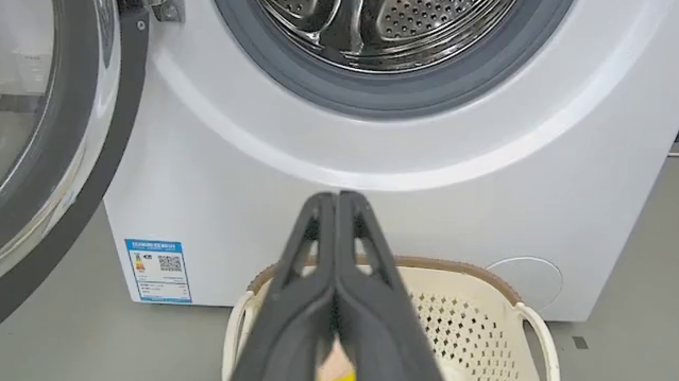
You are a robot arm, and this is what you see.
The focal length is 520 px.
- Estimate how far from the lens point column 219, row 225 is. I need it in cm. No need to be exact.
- That's 60 cm.
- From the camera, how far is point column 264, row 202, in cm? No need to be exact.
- I'd estimate 58 cm.
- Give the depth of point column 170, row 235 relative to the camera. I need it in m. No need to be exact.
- Maybe 0.61 m.
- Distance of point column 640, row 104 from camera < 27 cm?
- No
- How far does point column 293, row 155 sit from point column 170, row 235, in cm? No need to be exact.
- The distance is about 18 cm.
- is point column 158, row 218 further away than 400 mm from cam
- Yes
